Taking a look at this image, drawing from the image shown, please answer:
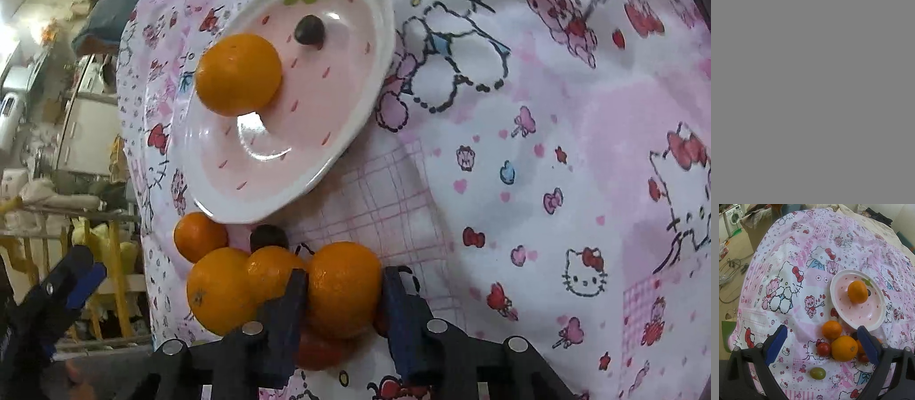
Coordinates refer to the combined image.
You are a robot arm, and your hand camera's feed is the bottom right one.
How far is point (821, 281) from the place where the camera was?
0.804 feet

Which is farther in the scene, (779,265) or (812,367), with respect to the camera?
(779,265)

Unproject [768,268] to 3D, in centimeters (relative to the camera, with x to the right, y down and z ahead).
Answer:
(-14.7, -9.9, 23.7)

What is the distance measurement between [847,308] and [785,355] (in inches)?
7.55

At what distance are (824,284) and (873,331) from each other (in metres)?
0.195

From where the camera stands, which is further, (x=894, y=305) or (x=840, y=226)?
(x=840, y=226)

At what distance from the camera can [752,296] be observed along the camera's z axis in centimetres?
21.0

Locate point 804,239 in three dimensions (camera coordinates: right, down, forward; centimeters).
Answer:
(-5.2, -24.7, 30.4)

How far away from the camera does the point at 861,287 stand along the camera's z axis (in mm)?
218

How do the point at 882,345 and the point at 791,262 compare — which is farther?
the point at 791,262

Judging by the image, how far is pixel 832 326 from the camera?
0.603ft

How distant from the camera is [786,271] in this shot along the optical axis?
0.217 metres

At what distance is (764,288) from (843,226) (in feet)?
1.643

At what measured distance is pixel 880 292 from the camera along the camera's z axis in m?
0.265

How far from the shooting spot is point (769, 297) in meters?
0.194

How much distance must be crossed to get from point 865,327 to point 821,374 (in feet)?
0.515

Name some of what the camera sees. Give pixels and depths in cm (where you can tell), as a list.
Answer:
- patterned bed cover (785, 254): 24.1 cm
- dark grape (869, 293)

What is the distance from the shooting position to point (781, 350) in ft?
0.526
